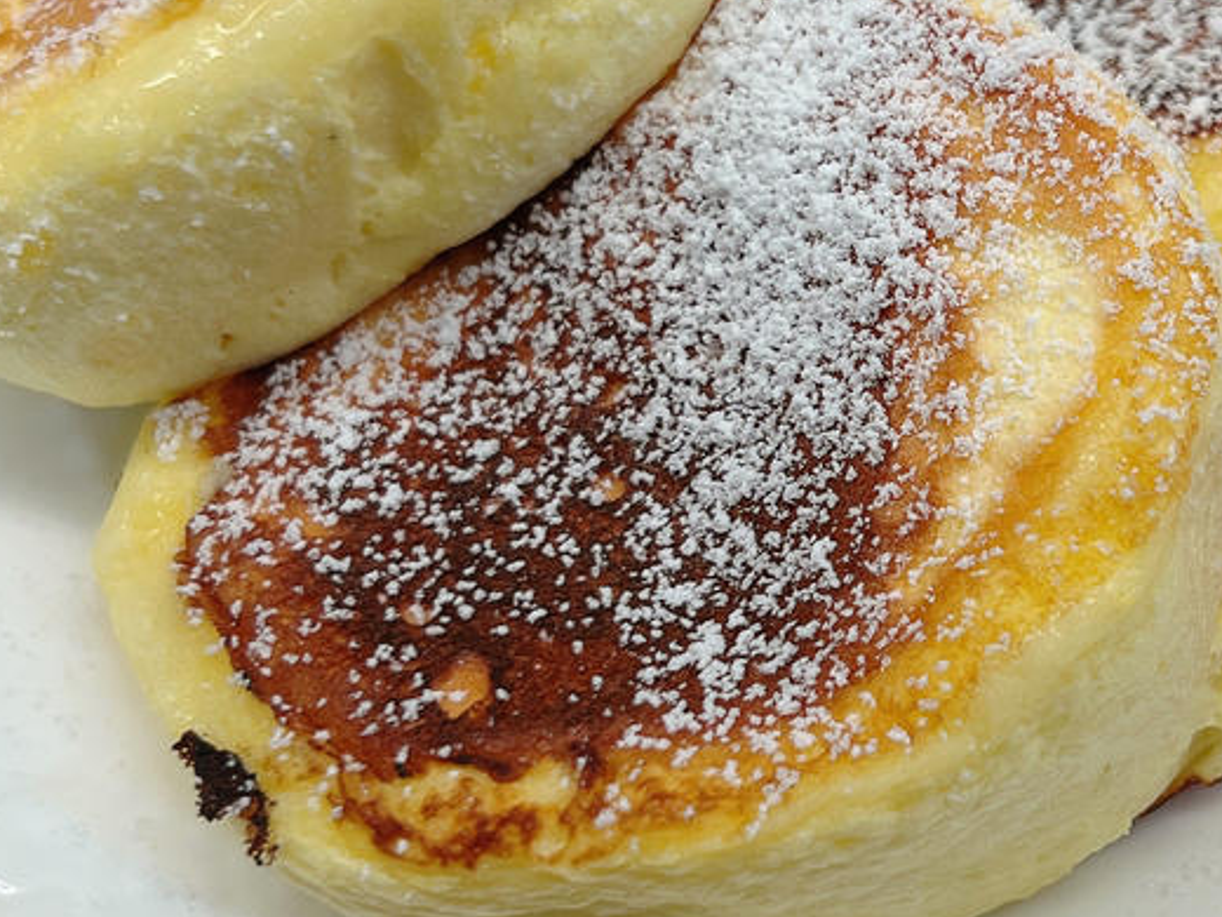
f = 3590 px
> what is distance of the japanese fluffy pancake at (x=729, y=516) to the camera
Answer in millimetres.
239mm
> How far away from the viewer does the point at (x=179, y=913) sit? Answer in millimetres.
244mm
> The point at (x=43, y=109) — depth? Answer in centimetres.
24.5cm
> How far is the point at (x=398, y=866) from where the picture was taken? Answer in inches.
9.2in
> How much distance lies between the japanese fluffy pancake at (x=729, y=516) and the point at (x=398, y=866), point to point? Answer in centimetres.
3.2cm
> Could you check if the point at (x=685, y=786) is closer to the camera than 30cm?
yes
